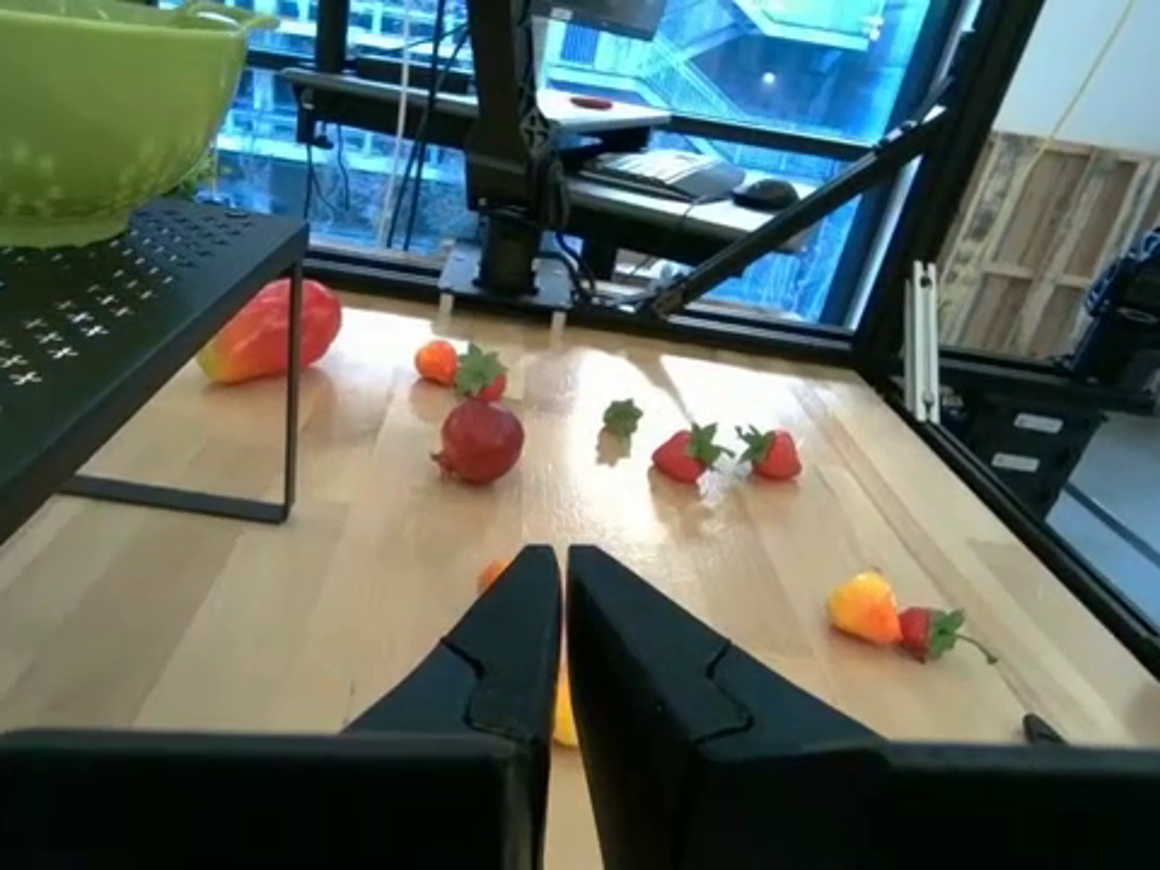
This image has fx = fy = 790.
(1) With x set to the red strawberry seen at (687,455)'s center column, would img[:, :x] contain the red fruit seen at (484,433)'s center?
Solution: yes
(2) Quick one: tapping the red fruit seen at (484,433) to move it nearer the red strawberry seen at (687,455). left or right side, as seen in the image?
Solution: left
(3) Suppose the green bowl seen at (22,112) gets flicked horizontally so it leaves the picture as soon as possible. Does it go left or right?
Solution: left
